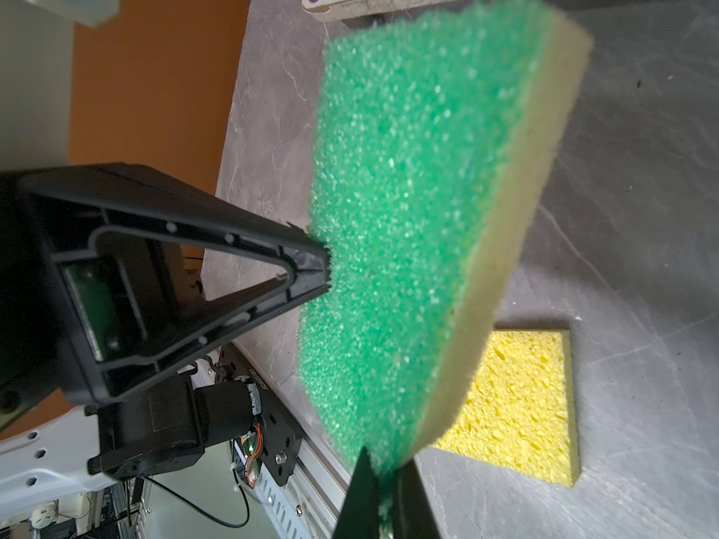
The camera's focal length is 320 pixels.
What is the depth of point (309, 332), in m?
0.12
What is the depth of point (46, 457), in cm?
26.3
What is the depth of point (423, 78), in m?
0.07
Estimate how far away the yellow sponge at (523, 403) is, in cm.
18.0
